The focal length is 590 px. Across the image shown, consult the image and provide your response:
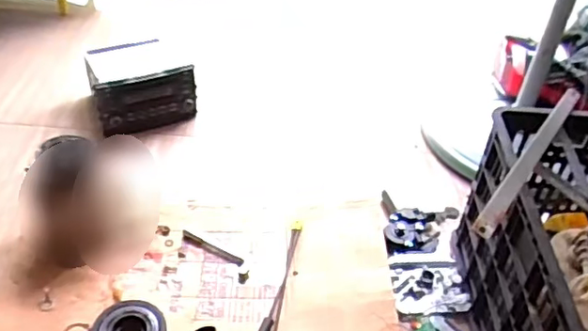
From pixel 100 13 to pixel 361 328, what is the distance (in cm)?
120.6

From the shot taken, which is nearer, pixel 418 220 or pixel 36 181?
pixel 36 181

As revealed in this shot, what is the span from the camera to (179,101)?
126.2 cm

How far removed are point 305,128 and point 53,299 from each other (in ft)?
2.109

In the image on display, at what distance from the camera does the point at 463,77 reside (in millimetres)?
1424

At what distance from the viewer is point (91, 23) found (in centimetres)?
161.3

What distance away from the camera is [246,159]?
126.4cm

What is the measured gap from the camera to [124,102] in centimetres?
120.6

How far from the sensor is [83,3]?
69.35 inches

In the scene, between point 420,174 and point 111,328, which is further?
point 420,174

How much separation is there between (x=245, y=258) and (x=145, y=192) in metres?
0.241

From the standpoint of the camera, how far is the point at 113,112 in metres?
1.207

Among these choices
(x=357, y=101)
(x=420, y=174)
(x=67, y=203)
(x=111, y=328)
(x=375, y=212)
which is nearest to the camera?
(x=111, y=328)

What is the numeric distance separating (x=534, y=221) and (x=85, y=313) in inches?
26.18

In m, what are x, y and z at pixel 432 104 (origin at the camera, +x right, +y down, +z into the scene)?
(0.326, -0.142, 1.377)

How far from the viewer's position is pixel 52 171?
932mm

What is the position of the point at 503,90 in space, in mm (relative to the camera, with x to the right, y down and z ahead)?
(489, -174, 1364)

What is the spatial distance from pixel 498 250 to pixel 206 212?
0.510 metres

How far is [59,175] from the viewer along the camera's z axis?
0.938 metres

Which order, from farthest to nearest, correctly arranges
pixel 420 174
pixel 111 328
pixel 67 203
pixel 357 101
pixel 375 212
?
pixel 357 101
pixel 420 174
pixel 375 212
pixel 67 203
pixel 111 328

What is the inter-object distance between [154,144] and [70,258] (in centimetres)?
34.3

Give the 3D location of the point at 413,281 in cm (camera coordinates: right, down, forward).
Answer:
(20.0, 19.4, 97.9)

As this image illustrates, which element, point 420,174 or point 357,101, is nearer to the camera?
point 420,174
